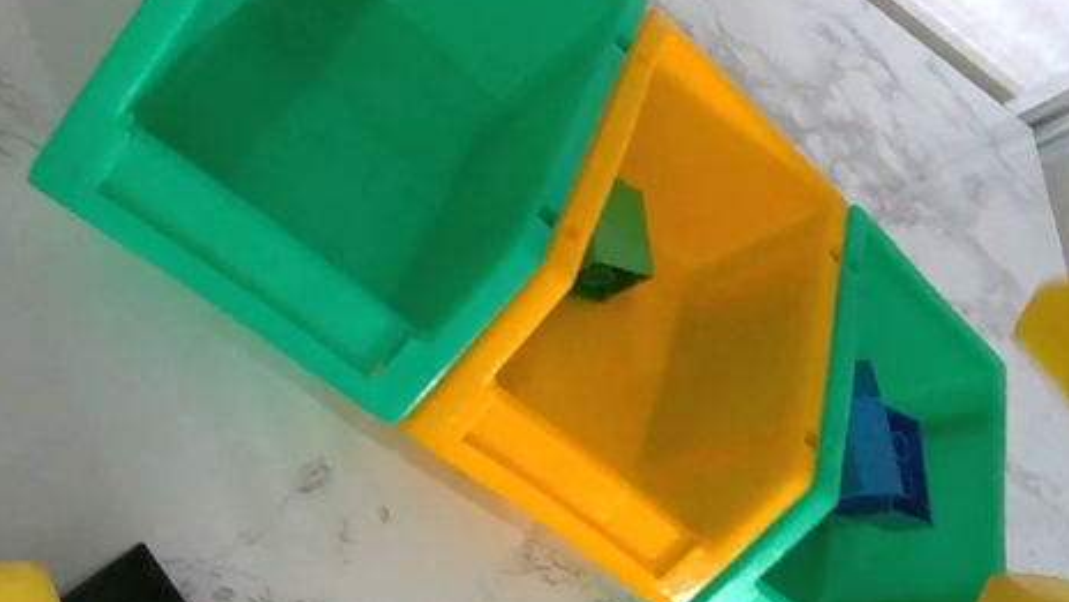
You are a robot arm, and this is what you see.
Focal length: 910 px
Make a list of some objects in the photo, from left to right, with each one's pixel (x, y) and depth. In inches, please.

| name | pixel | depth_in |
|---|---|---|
| green toy block | [618, 257] | 13.5 |
| blue toy block | [885, 483] | 13.7 |

